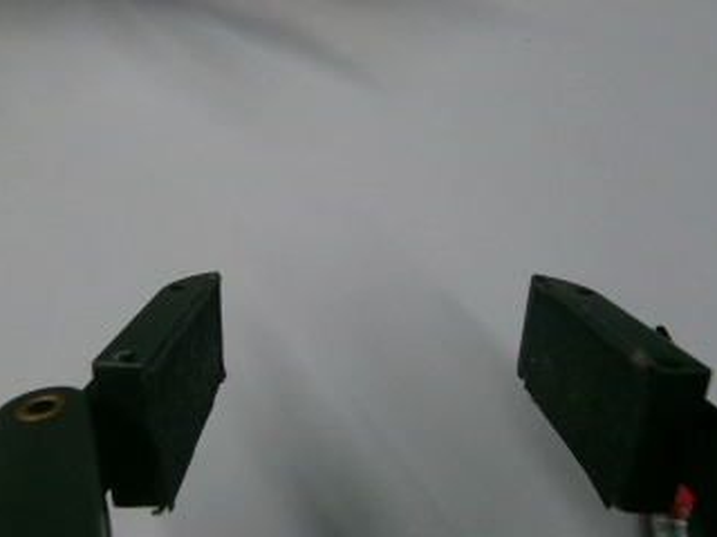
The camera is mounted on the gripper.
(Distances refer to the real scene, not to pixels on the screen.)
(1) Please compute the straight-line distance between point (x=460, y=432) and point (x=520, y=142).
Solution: 13.6 cm.
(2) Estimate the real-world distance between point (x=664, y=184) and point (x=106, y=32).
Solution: 30.6 cm.
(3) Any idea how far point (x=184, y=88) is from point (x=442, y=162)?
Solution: 13.8 cm.
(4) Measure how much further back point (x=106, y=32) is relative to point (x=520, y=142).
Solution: 6.3 cm.
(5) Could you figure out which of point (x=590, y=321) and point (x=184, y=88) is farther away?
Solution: Point (x=184, y=88).
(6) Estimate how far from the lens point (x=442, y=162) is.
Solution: 21.1 cm.
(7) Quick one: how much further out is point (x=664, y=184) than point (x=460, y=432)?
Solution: 6.4 cm.
